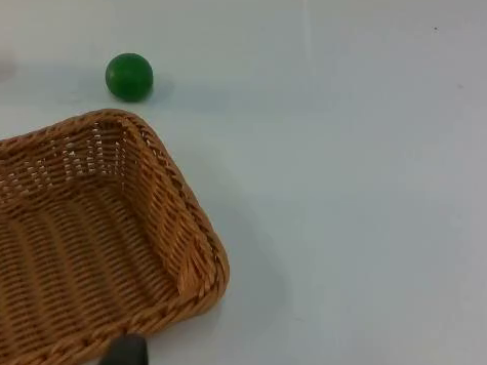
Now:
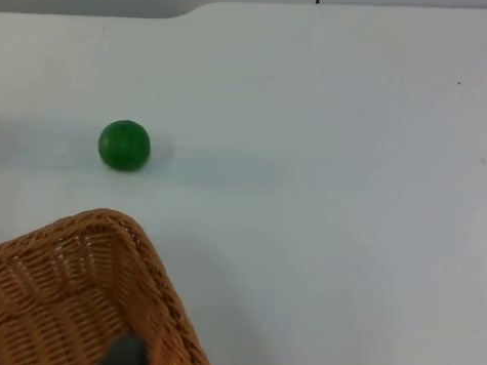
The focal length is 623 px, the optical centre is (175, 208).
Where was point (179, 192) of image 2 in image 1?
[181, 117]
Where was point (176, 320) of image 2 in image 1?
[178, 188]
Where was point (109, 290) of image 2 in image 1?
[116, 189]
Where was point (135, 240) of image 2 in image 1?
[140, 131]
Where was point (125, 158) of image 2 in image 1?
[130, 84]
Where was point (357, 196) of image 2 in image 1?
[345, 116]
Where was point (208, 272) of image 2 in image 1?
[208, 178]
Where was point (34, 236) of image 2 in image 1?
[47, 130]
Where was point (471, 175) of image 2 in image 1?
[449, 98]
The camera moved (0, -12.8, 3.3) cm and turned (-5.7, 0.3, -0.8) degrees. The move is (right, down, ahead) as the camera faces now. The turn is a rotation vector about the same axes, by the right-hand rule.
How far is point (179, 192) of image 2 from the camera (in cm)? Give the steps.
Same point in image 1: (181, 117)
Lens distortion: small
With the camera's turn undone = (181, 117) rotated by (5.7, -0.3, 0.8) degrees = (180, 53)
Disparity in y = 53 − 192 = -139 px
Pixels from centre = 53 − 208 = -155 px
Depth = (focal length × move down − pixels from centre × move ahead) / disparity = (623 × (-12.8) − (-155) × 3.3) / (-139) = (-7974.4 − (-511.5)) / (-139) = -7462.9 / (-139) = 53.7 cm
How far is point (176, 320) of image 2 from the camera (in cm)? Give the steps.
Same point in image 1: (178, 188)
Lens distortion: small
With the camera's turn undone = (178, 188) rotated by (5.7, -0.3, 0.8) degrees = (175, 126)
Disparity in y = 126 − 320 = -194 px
Pixels from centre = 126 − 208 = -82 px
Depth = (focal length × move down − pixels from centre × move ahead) / disparity = (623 × (-12.8) − (-82) × 3.3) / (-194) = (-7974.4 − (-270.6)) / (-194) = -7703.8 / (-194) = 39.7 cm
